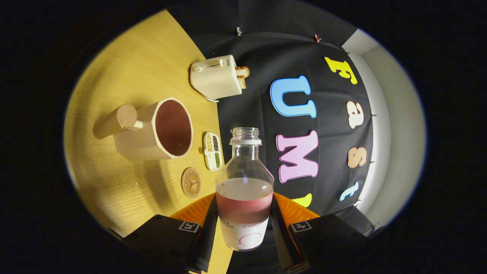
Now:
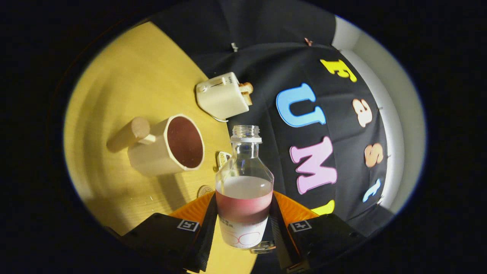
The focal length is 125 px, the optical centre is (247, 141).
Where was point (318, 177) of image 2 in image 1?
[299, 168]
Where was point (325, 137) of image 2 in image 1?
[313, 131]
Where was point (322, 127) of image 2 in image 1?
[311, 121]
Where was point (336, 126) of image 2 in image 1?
[325, 122]
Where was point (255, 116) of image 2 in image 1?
[247, 100]
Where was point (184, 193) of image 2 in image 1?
[168, 177]
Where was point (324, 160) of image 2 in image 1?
[308, 153]
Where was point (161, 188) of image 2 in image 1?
[145, 173]
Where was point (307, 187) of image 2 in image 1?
[287, 176]
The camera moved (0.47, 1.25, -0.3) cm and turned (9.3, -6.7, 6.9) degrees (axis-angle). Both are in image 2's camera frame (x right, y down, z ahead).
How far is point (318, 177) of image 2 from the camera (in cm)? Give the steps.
In image 1: (299, 168)
Lens distortion: too large to triangulate
Estimated depth: about 66.8 cm
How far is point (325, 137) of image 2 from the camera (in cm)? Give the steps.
In image 1: (313, 131)
Lens distortion: too large to triangulate
Estimated depth: about 68.5 cm
